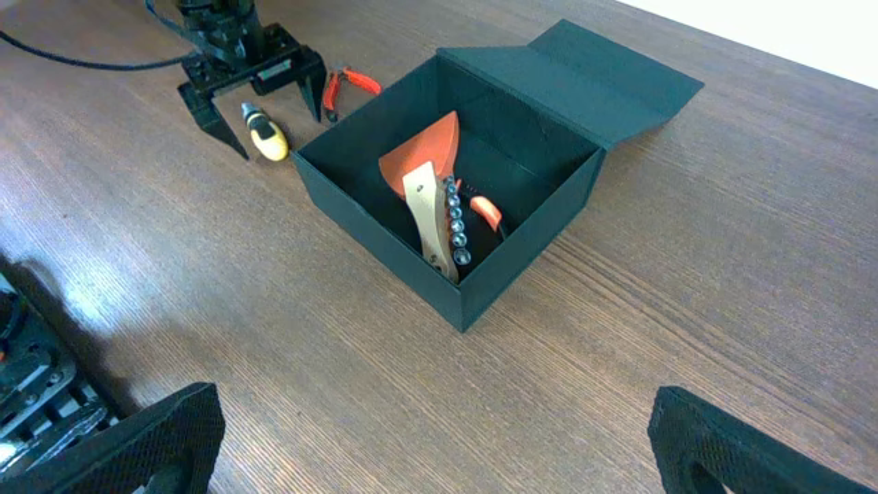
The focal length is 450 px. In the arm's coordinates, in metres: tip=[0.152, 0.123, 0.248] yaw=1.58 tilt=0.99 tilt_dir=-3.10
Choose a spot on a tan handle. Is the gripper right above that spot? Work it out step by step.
Tan handle: at (425, 194)
Spot straight below the gripper: (451, 488)
Offset right in the picture ≈ -0.020 m
Offset up in the picture ≈ 0.234 m
Picture right, in the arm's axes = (cos(yaw), sin(yaw)) = (cos(1.58), sin(1.58)) = (-0.009, 1.000)
Picture up, in the arm's axes = (-sin(yaw), cos(yaw)) = (-1.000, -0.009)
Move = offset right × picture right + offset up × picture up = -0.020 × (-0.009, 1.000) + 0.234 × (-1.000, -0.009) = (-0.234, -0.022) m
Target = tip + move = (0.152, 0.123) + (-0.234, -0.022) = (-0.082, 0.101) m
Length of the move = √((-0.234)² + (-0.022)²) = 0.235 m
Lined up (within 0.02 m)? 0.235 ≥ 0.02, so no
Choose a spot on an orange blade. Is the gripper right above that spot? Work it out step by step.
Orange blade: at (431, 146)
Spot straight below the gripper: (451, 488)
Offset right in the picture ≈ -0.015 m
Offset up in the picture ≈ 0.292 m
Picture right, in the arm's axes = (cos(yaw), sin(yaw)) = (cos(1.58), sin(1.58)) = (-0.009, 1.000)
Picture up, in the arm's axes = (-sin(yaw), cos(yaw)) = (-1.000, -0.009)
Move = offset right × picture right + offset up × picture up = -0.015 × (-0.009, 1.000) + 0.292 × (-1.000, -0.009) = (-0.292, -0.018) m
Target = tip + move = (0.152, 0.123) + (-0.292, -0.018) = (-0.140, 0.105) m
Length of the move = √((-0.292)² + (-0.018)²) = 0.293 m
Lined up (within 0.02 m)? 0.293 ≥ 0.02, so no
